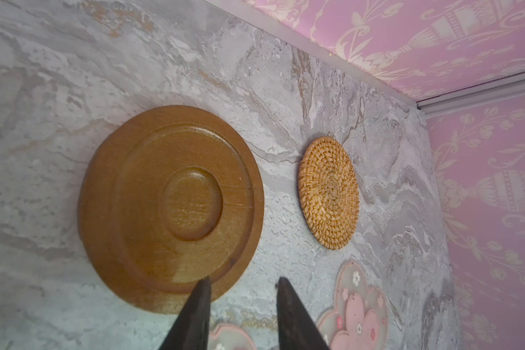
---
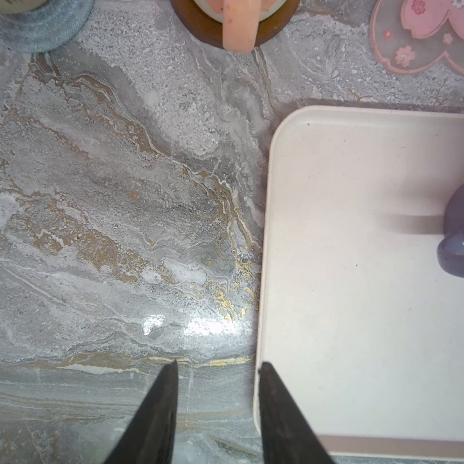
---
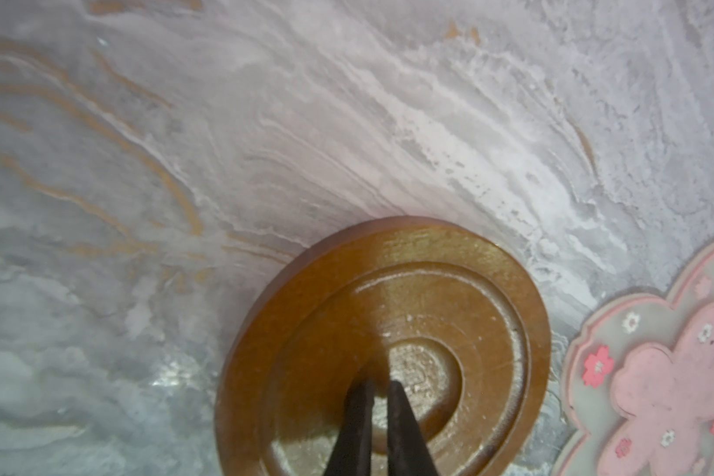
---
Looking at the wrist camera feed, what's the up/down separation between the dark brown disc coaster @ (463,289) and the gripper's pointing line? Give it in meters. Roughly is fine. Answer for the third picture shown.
up by 0.03 m
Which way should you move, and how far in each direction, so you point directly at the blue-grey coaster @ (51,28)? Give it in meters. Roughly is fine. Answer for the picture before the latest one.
left by 0.13 m / up by 0.13 m
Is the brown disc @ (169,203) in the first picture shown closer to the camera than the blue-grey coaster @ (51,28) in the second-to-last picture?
yes
